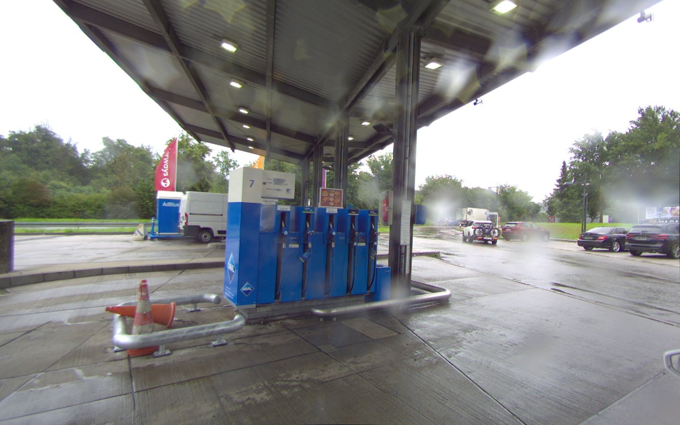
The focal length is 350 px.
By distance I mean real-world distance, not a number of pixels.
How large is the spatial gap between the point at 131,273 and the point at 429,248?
10.2m

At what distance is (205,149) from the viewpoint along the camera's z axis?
43159 mm

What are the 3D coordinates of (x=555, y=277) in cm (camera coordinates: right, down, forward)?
(543, 153, 889)

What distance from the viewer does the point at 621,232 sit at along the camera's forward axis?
1753 centimetres

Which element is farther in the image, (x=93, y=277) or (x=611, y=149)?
(x=611, y=149)

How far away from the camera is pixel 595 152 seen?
48.2 m

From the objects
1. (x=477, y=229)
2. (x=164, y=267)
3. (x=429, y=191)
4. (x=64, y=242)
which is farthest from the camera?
(x=429, y=191)

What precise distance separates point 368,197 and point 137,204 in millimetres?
34615

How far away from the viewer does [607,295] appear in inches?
273

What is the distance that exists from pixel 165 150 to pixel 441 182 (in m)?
61.3

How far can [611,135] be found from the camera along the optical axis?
155 ft

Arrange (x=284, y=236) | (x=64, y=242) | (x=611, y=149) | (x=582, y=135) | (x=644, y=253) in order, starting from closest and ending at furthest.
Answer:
(x=284, y=236), (x=64, y=242), (x=644, y=253), (x=611, y=149), (x=582, y=135)

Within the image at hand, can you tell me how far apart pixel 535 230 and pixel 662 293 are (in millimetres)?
25600

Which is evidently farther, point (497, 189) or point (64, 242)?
point (497, 189)

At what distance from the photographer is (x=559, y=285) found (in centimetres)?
787

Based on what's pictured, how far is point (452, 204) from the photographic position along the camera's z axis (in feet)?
260

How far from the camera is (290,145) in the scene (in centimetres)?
2141

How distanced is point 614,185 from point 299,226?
57.1 metres

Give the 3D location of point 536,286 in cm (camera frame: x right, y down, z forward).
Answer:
(413, 146, 745)

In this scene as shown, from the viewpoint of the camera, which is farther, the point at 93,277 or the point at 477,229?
the point at 477,229

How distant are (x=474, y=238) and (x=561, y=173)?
31471mm

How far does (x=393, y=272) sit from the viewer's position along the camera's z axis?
644 centimetres

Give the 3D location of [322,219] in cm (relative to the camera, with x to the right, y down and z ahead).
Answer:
(-31, 6, 529)
